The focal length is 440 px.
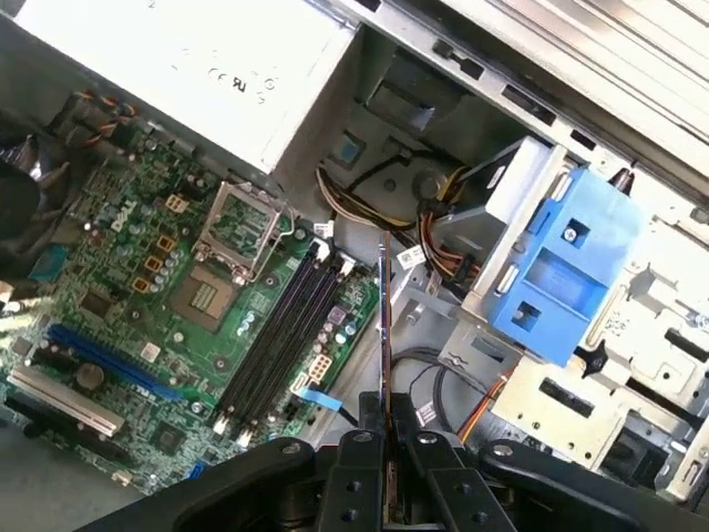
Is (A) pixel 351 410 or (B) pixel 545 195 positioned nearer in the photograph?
(B) pixel 545 195

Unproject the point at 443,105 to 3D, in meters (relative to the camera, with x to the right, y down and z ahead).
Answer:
(0.041, -0.076, 0.201)

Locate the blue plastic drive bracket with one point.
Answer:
(559, 267)

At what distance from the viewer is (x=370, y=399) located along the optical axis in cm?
15.6

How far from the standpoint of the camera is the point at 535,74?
18.7 cm

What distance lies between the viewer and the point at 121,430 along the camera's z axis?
1.113 ft

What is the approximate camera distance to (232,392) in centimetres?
33.6

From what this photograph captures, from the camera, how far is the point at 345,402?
1.187ft

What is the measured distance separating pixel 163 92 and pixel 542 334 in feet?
0.66

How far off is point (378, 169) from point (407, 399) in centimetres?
23.0

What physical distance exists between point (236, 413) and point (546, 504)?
0.924ft

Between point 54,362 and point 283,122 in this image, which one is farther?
point 54,362

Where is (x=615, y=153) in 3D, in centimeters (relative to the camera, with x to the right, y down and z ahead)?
(11.8, -5.3, 19.7)

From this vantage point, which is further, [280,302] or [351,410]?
[351,410]

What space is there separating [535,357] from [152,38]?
8.93 inches

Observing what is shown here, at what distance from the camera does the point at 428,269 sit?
0.34 m

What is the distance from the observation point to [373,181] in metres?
0.35

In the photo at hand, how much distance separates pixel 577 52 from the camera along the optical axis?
0.37 metres
